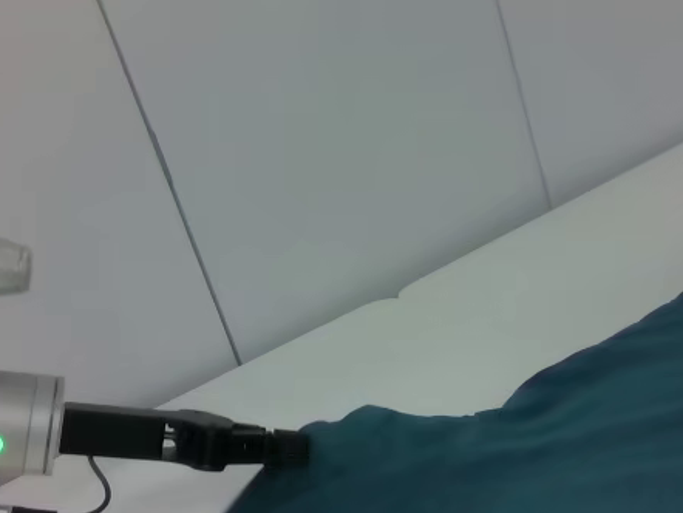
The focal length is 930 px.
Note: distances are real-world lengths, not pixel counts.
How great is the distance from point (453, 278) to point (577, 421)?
0.350 metres

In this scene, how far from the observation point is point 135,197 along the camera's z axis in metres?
0.835

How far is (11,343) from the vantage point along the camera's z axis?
811mm

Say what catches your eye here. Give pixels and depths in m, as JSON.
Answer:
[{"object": "grey panelled wall", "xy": [334, 96], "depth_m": 0.906}, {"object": "shirt", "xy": [566, 499], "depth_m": 0.498}]

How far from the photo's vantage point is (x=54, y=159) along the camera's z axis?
79.8cm

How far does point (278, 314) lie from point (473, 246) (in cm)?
23.3

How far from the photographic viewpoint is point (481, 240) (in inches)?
39.87

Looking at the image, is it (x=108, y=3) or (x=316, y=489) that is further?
(x=108, y=3)

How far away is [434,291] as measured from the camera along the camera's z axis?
2.958ft

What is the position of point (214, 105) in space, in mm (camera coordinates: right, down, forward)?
(-116, -137, 853)

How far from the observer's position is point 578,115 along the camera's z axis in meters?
1.044

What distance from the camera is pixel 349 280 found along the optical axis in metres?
0.948

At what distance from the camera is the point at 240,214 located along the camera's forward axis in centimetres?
88.3

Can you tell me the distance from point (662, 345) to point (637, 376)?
4.2 cm

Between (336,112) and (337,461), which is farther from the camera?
(336,112)

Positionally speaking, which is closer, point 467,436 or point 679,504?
point 679,504

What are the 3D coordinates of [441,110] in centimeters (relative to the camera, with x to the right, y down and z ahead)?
(10.2, -15.0, 96.3)

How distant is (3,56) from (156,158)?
0.495 feet
